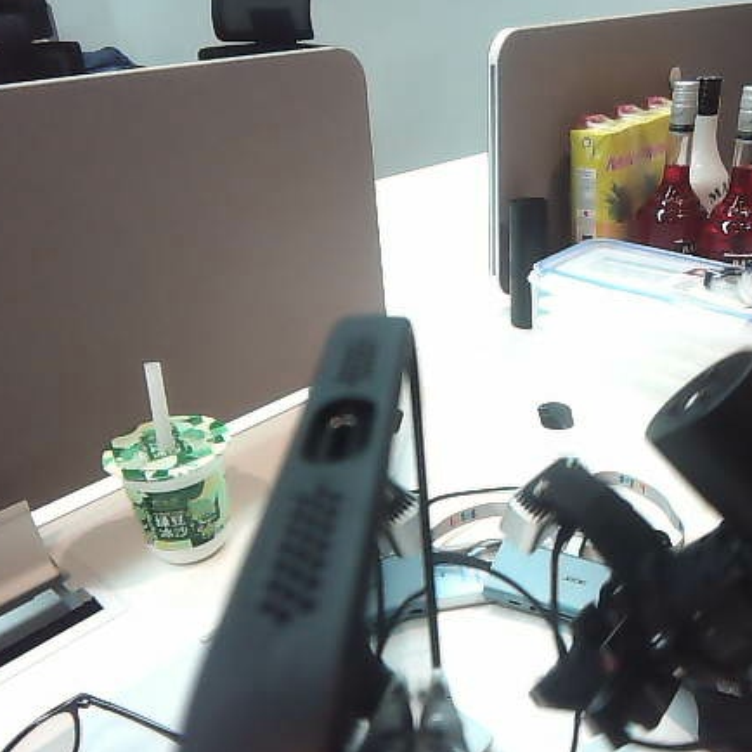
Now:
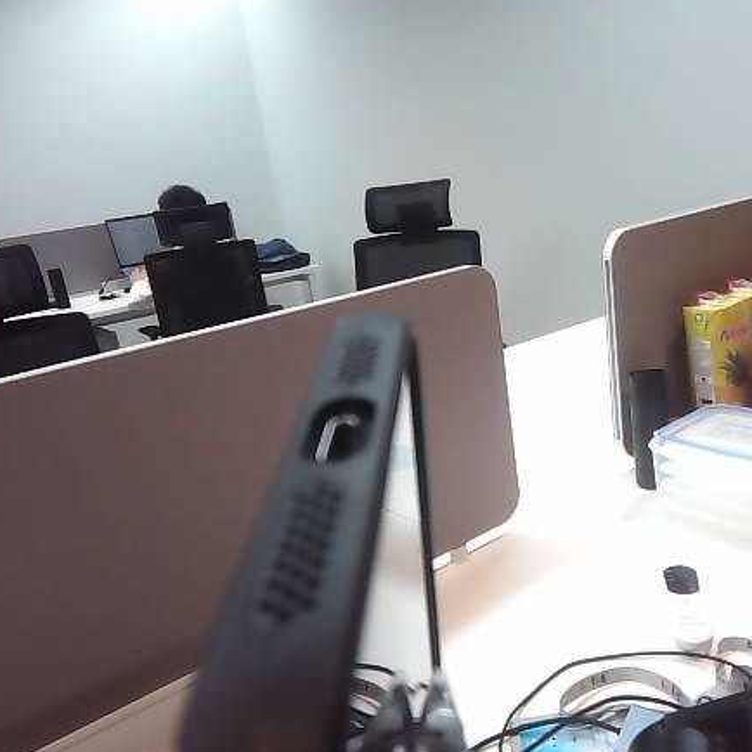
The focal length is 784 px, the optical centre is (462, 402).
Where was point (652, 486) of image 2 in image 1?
[528, 323]
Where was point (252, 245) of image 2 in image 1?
[76, 49]
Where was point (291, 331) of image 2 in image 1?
[110, 105]
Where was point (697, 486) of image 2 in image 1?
[575, 321]
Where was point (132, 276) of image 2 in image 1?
out of view
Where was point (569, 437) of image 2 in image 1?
[440, 274]
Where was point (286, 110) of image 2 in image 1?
out of view
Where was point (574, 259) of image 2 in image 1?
[447, 93]
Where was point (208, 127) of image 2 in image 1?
out of view
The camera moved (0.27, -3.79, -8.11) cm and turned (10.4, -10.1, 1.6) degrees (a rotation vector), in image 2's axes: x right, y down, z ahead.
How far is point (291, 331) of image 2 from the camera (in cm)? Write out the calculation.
In image 1: (110, 105)
Lens distortion: small
Corrected for the turn = (110, 105) rotated by (-10.4, 10.1, -1.6) degrees = (272, 278)
Shift in y = 278 - 331 = -53 px
Pixels from centre = 278 - 402 = -124 px
Depth = (focal length · move down - pixels from centre · move ahead) / shift = (784 · (-3.79) - (-124) · (-8.11)) / (-53) = (-2971.36 - 1005.64) / (-53) = -3977 / (-53) = 75.0 cm
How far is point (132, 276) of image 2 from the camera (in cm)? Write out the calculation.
In image 1: out of view, so can't triangulate
Depth ≈ 378.6 cm
